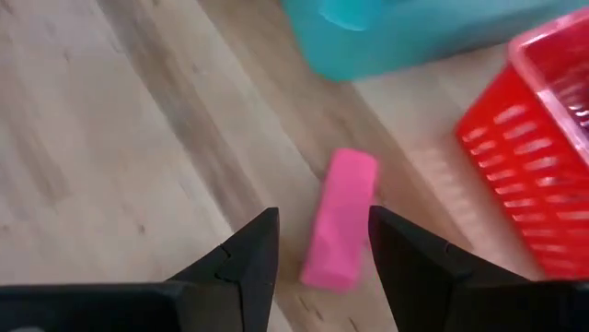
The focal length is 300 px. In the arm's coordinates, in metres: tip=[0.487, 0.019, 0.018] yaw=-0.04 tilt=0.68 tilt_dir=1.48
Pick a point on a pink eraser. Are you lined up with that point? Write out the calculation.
Pink eraser: at (340, 219)
Where the gripper would land if lowered straight down: (325, 222)
Gap right in the picture ≈ 0.006 m
Gap up in the picture ≈ 0.001 m
Picture right, in the arm's axes = (cos(yaw), sin(yaw)) = (cos(-0.04), sin(-0.04)) = (0.999, -0.040)
Picture up, in the arm's axes = (-sin(yaw), cos(yaw)) = (0.040, 0.999)
Move = gap right × picture right + gap up × picture up = 0.006 × (0.999, -0.040) + 0.001 × (0.040, 0.999) = (0.006, 0.001) m
Goal = tip + move = (0.487, 0.019) + (0.006, 0.001) = (0.493, 0.020) m
Distance to move = √(0.006² + 0.001²) = 0.006 m
Lined up (within 0.02 m)? 0.006 < 0.02, so yes
